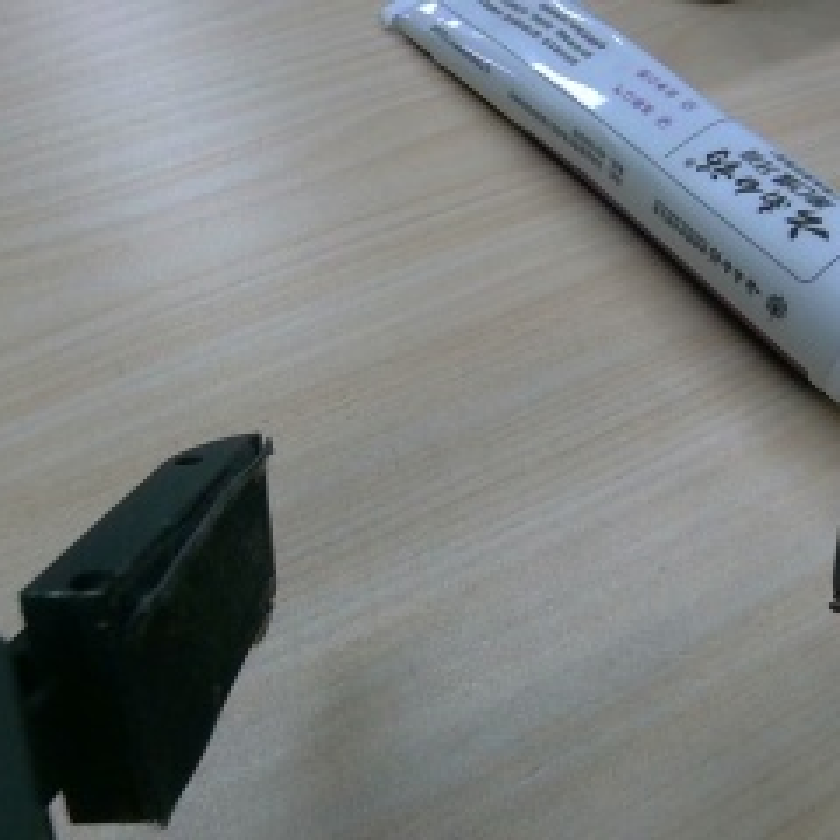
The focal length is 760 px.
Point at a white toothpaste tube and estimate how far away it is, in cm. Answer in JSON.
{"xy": [824, 281], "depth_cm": 13.9}
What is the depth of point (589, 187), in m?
0.192
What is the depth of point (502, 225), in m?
0.184
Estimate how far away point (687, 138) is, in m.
0.163
